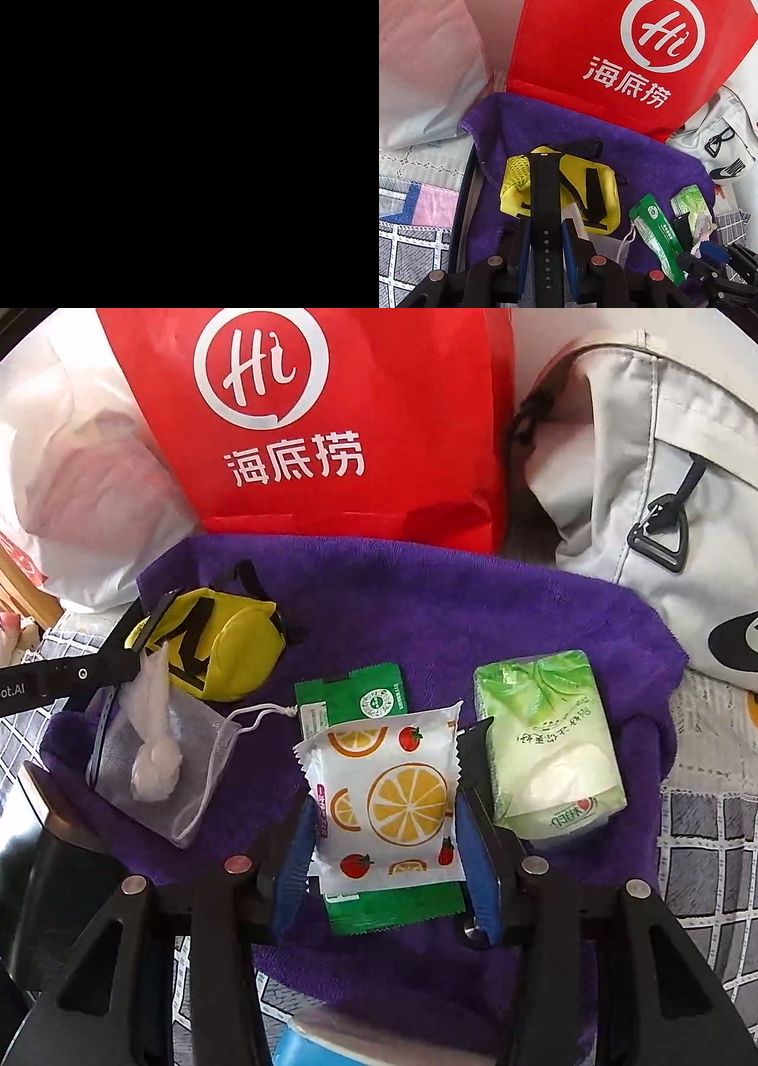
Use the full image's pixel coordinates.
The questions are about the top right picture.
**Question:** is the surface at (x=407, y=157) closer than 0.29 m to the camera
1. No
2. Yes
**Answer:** 2.

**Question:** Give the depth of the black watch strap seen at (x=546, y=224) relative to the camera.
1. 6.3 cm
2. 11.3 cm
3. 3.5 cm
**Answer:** 2.

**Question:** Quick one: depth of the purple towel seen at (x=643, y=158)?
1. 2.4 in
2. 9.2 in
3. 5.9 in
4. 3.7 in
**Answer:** 2.

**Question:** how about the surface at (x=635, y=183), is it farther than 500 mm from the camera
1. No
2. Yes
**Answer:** 1.

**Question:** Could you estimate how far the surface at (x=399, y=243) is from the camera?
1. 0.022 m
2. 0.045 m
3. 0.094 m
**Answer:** 3.

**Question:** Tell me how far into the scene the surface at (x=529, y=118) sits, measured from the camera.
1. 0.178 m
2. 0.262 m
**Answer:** 1.

